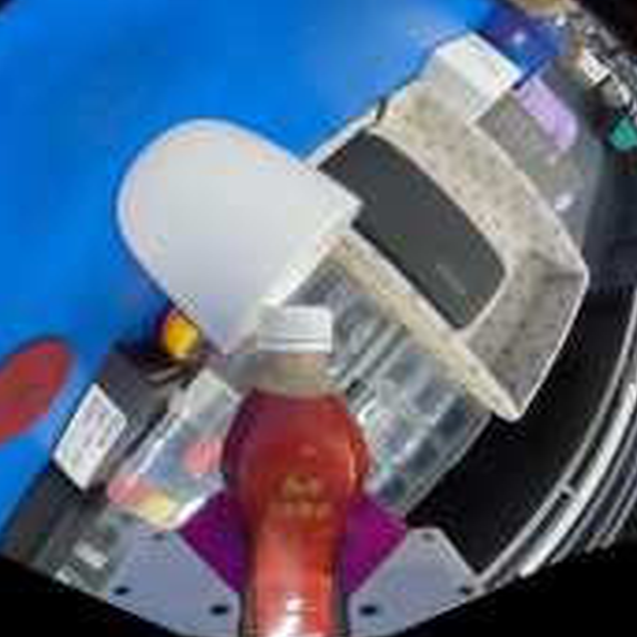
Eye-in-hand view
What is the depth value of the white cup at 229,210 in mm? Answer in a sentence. The z-distance from the camera to the white cup at 229,210 is 98 mm.
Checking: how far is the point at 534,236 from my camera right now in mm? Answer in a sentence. The point at 534,236 has a depth from the camera of 376 mm.
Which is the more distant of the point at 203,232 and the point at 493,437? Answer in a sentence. Of the point at 203,232 and the point at 493,437, the one with the larger depth is the point at 493,437.
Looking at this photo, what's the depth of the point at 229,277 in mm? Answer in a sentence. Seen from the camera, the point at 229,277 lies at a depth of 100 mm.
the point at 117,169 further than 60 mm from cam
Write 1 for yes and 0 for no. 1
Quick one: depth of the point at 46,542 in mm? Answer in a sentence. Along the camera's viewing axis, the point at 46,542 is 163 mm out.
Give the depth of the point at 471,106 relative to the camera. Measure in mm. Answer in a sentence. The estimated depth of the point at 471,106 from the camera is 303 mm.
